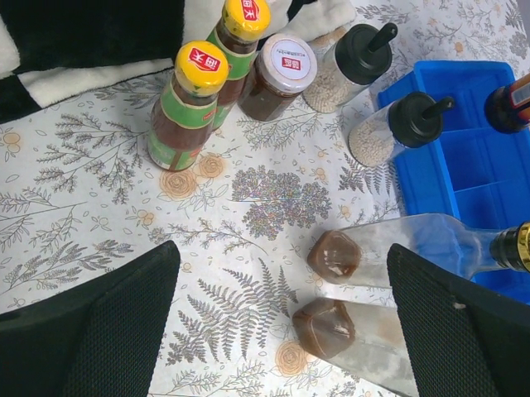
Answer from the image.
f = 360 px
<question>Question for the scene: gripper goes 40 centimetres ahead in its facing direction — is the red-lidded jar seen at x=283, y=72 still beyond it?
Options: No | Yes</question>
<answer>No</answer>
